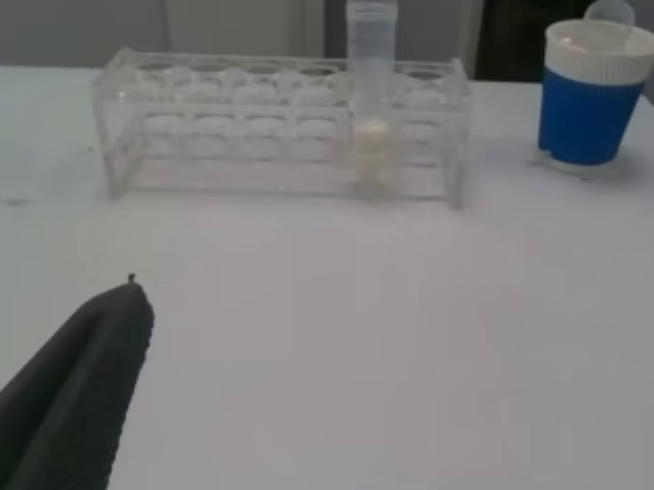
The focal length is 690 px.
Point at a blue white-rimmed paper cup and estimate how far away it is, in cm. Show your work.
Pixel: (591, 80)
Edge pixels: (595, 164), (604, 21)
Size in pixels = √((604 - 595)² + (164 - 21)²) = 143 px
Physical size ≈ 9.5 cm
Depth = focal length · physical size / size in pixels = 690 · 9.5 / 143 = 45.8 cm
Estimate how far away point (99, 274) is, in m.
0.390
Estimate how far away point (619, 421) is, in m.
0.313
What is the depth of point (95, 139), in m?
0.521
